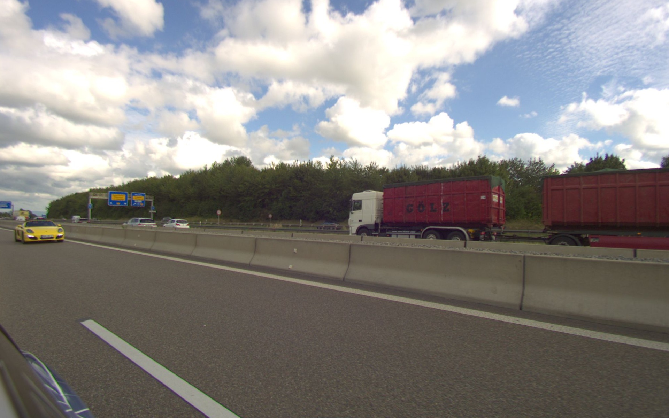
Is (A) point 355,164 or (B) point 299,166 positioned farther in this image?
(B) point 299,166

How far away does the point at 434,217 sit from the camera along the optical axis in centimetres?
1980

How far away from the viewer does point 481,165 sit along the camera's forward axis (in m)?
48.2

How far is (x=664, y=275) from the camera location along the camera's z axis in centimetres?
438

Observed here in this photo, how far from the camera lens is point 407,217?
22.0 meters

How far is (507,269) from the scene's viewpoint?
559 cm

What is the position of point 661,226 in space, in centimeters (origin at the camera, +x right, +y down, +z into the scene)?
(1336, 73, 1400)

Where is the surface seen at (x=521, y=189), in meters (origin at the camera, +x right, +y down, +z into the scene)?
(9.36, -0.85, 16.93)

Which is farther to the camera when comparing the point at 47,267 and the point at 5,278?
the point at 47,267

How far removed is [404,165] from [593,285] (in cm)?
5316

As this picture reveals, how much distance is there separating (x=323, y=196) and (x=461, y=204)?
50673mm

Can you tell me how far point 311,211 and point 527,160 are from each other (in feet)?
128

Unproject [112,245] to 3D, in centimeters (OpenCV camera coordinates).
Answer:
(-1099, 185, 1760)

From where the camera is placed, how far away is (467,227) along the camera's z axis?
19219 millimetres

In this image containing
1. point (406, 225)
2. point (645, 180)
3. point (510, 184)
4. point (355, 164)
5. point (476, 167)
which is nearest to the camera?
point (645, 180)

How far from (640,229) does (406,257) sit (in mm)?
13858

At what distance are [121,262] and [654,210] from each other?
65.3 feet

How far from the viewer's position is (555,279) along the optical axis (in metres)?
5.14

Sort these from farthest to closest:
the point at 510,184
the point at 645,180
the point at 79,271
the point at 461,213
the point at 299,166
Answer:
the point at 299,166 → the point at 461,213 → the point at 510,184 → the point at 645,180 → the point at 79,271

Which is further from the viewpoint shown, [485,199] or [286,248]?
[485,199]

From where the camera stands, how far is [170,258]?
1243 centimetres

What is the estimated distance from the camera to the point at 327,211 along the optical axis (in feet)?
207

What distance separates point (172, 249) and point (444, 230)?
13994mm
